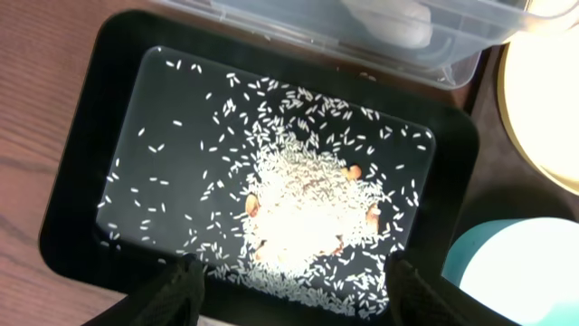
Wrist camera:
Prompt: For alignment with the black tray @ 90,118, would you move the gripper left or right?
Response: left

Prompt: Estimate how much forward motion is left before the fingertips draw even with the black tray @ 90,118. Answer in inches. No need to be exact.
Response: 5

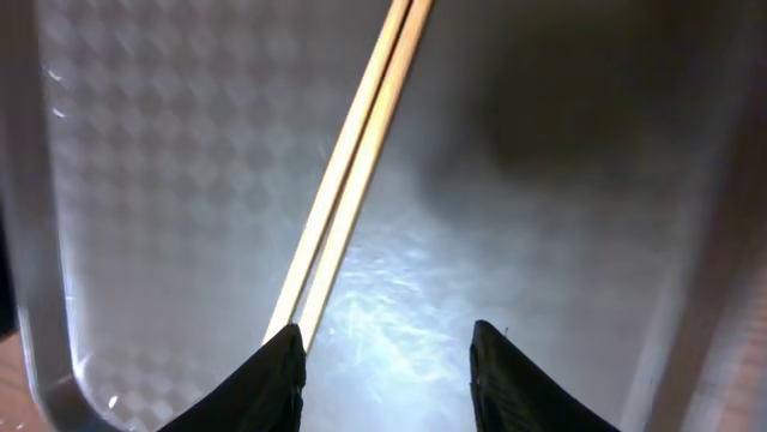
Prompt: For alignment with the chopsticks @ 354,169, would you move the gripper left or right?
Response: left

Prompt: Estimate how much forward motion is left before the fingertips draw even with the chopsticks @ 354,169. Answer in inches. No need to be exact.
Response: 3

